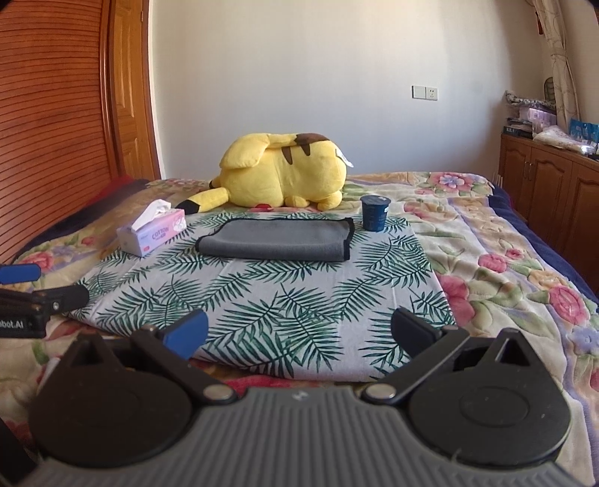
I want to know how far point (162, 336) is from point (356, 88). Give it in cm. That's roughly 177.8 centimeters.
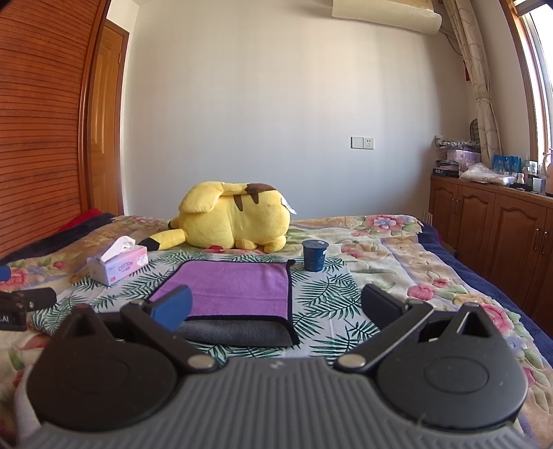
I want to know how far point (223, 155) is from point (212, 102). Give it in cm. That's roughly 41.7 centimeters.
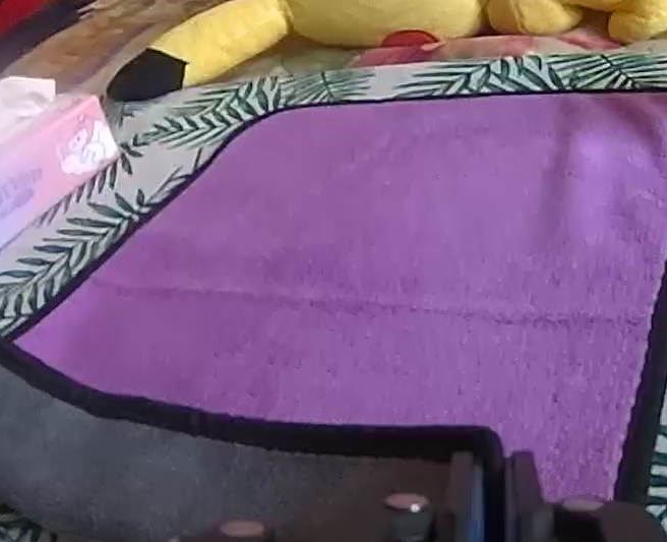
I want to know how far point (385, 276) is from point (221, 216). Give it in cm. That's roughly 12.0 centimeters.
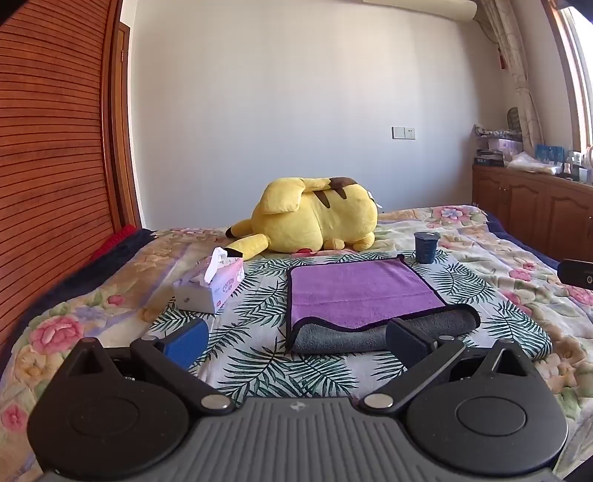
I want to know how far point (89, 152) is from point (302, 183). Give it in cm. That's roughly 71.8 centimeters.
